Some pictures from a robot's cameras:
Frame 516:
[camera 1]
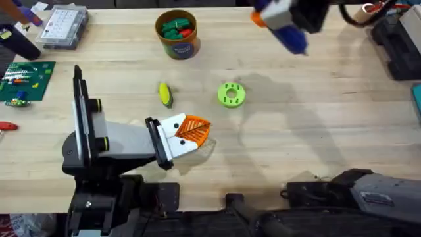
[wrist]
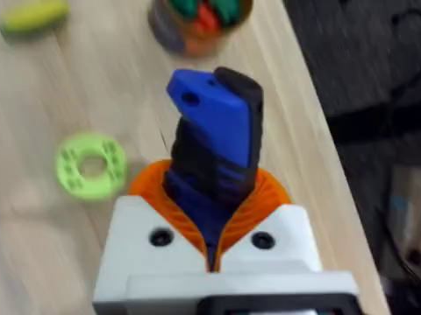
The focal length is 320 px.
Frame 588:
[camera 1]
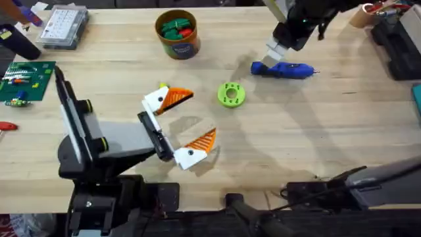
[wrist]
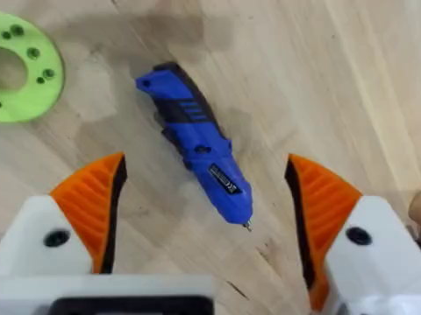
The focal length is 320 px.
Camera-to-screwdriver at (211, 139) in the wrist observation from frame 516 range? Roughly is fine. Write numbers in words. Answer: Fifteen centimetres
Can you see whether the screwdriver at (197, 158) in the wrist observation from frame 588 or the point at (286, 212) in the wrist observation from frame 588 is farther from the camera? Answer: The point at (286, 212) in the wrist observation from frame 588
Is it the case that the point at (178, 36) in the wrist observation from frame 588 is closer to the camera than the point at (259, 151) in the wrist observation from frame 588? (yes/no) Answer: Yes
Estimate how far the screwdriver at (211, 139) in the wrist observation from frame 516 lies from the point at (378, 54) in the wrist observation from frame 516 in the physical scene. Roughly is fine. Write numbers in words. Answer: Two hundred forty-one centimetres
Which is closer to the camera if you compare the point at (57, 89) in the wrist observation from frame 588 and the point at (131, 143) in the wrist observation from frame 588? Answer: The point at (57, 89) in the wrist observation from frame 588
